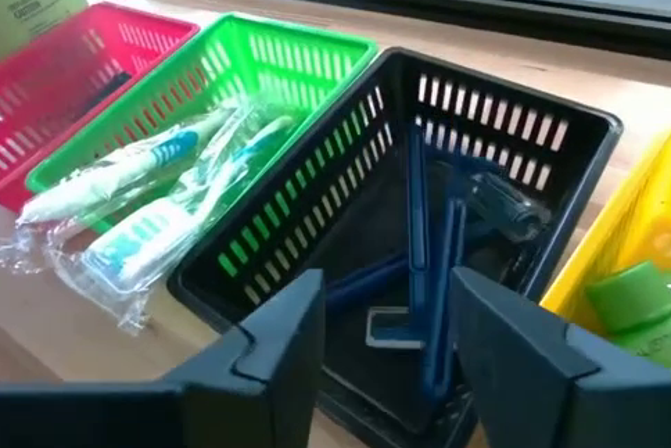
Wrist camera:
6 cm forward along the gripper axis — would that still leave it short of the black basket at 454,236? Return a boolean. true
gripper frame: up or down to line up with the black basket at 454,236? down
